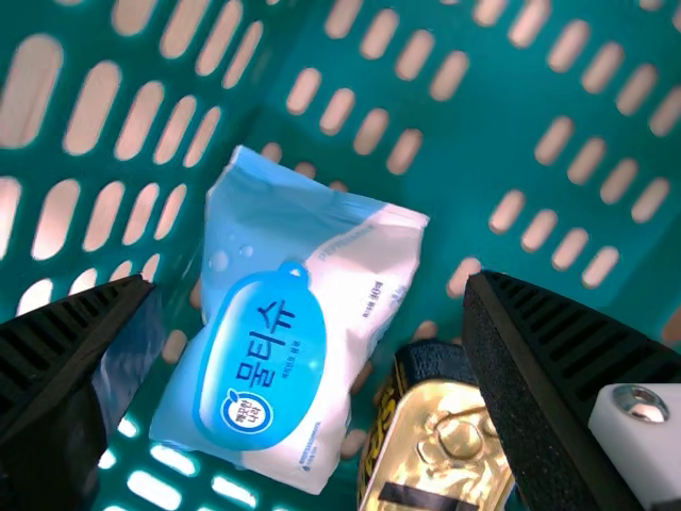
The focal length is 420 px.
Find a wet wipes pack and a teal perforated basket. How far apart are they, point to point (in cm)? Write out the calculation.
Wet wipes pack: at (309, 268), depth: about 15.1 cm
Teal perforated basket: at (533, 111), depth: about 18.5 cm
Difference across the image: about 12.0 cm
Depth difference = 18.5 - 15.1 = 3.4 cm
Straight-line distance = sqrt(difference across the image^2 + depth difference^2) = sqrt(12.0^2 + 3.4^2) = 12.5 cm
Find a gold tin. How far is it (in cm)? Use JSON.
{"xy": [433, 457], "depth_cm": 16.9}
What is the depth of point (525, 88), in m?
0.18
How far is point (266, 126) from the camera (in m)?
0.19
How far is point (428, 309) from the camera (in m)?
0.21
